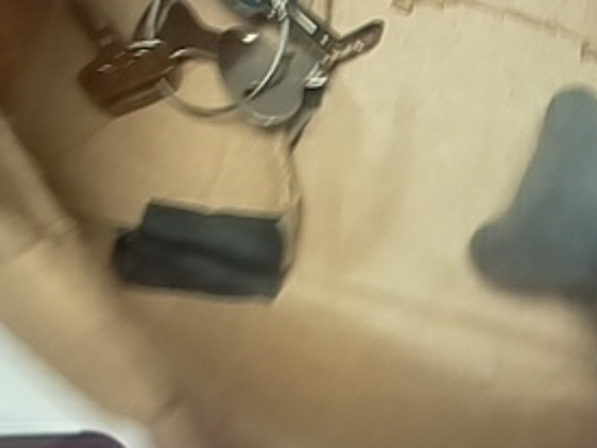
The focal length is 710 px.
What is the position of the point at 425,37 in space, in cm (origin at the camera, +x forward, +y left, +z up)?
(21.1, -3.7, 5.6)

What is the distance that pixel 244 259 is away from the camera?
0.721 ft

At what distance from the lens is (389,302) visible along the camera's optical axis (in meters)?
0.213

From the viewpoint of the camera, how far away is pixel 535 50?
20.4 cm

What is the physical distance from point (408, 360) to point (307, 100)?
0.276ft

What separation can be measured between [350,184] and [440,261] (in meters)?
0.036

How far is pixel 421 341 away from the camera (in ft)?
0.690

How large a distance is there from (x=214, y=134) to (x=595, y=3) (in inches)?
4.77

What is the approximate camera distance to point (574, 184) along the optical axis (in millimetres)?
167

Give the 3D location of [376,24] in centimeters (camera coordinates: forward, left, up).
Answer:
(21.3, -2.3, 6.0)

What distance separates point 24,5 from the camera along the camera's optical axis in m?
0.233

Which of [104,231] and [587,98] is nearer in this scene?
[587,98]

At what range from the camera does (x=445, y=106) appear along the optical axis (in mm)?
210

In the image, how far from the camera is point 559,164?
0.172 metres

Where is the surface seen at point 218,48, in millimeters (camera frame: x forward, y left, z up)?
(219, 24, 53)

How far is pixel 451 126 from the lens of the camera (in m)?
0.209

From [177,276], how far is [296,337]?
0.134ft

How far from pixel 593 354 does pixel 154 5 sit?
0.557 ft
